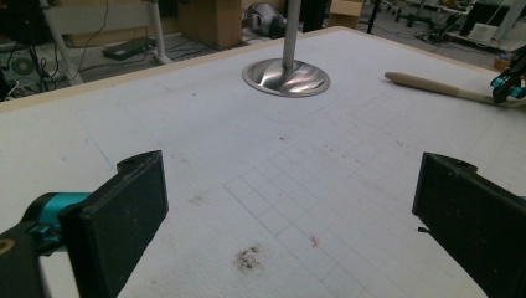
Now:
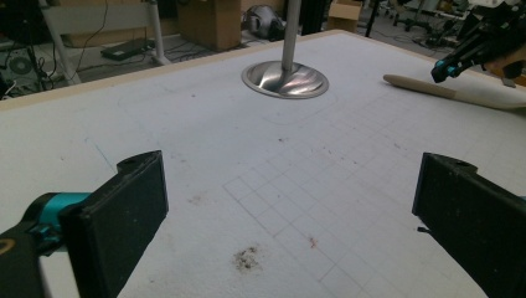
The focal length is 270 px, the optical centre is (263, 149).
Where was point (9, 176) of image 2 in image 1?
[11, 178]
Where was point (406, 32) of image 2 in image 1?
[408, 28]
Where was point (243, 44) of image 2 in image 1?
[245, 41]
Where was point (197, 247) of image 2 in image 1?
[199, 247]
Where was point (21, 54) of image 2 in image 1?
[23, 54]
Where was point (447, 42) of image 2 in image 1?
[450, 37]
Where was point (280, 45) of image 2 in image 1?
[281, 42]
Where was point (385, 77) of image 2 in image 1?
[386, 75]
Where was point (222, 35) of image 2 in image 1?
[223, 33]
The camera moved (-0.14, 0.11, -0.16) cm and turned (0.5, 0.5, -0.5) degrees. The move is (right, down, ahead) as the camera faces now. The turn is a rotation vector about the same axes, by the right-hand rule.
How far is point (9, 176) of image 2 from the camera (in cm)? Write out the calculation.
Same point in image 1: (11, 178)
Lens distortion: small
With the camera's turn undone = (11, 178) rotated by (-0.5, -0.5, 0.5) degrees = (6, 178)
Shift in x = 6 − 9 = -3 px, too small to triangulate
Depth by eye ≈ 24.8 cm
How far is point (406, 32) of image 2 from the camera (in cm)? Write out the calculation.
Same point in image 1: (408, 28)
Lens distortion: small
With the camera's turn undone = (408, 28) rotated by (-0.5, -0.5, 0.5) degrees = (405, 33)
Shift in x = 405 − 406 = -1 px, too small to triangulate
Depth by eye ≈ 329.5 cm
